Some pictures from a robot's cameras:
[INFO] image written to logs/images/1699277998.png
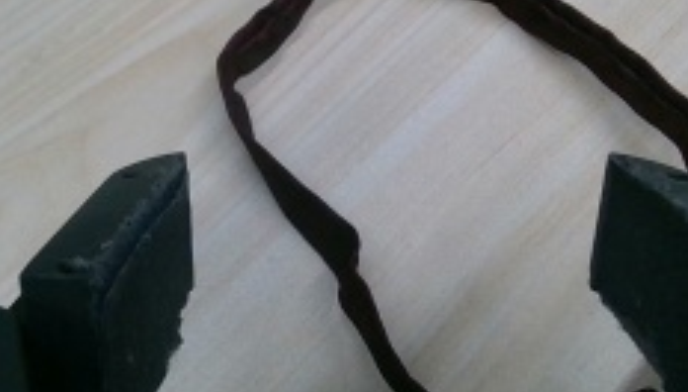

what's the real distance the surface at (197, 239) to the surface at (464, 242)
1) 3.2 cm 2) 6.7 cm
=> 2)
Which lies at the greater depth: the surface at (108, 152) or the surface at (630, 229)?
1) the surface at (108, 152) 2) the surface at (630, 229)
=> 1)
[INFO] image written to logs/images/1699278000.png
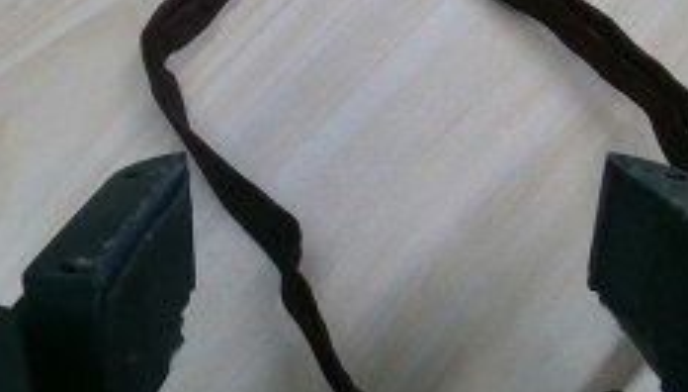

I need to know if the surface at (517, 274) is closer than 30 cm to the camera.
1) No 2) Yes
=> 2)
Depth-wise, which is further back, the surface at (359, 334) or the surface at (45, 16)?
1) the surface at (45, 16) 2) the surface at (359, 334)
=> 1)
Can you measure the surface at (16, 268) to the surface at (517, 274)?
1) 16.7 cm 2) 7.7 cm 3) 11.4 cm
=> 3)
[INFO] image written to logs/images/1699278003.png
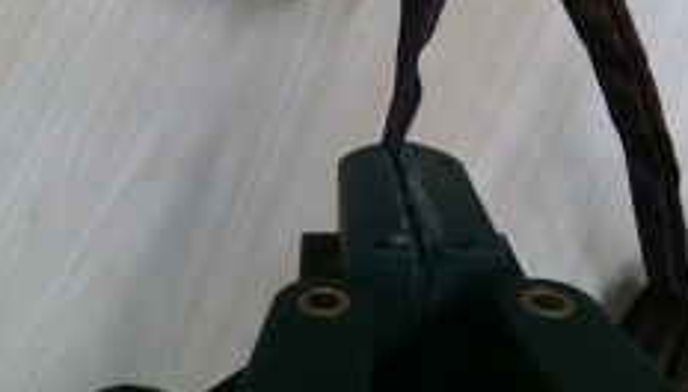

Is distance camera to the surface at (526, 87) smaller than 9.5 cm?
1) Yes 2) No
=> 2)
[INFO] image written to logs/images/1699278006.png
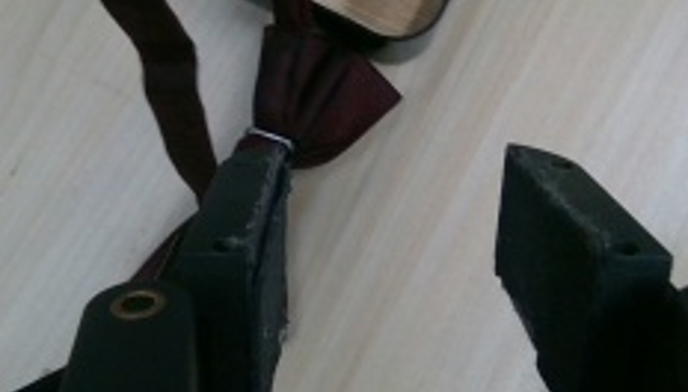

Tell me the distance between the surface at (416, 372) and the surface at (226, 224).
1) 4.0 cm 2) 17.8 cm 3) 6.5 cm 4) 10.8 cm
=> 2)
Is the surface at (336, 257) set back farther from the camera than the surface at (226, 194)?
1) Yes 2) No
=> 1)
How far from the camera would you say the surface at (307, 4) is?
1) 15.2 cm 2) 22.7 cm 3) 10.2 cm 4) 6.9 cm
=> 2)
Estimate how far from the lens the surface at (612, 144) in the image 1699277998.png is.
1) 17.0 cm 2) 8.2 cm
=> 1)
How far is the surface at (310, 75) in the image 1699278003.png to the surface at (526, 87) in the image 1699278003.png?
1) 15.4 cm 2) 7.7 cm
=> 2)
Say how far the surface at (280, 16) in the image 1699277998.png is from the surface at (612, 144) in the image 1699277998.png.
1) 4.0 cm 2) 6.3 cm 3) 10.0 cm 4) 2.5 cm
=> 3)
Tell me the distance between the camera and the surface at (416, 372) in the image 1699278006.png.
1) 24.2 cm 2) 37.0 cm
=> 1)
